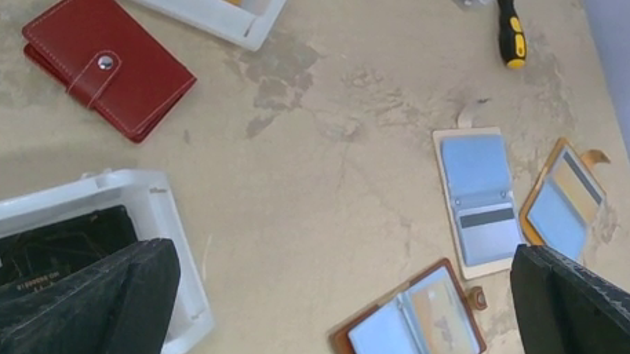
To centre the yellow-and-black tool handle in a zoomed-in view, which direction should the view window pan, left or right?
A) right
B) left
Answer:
A
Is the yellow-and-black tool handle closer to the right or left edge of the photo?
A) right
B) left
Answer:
A
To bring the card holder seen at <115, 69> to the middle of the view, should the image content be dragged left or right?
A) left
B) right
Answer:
B
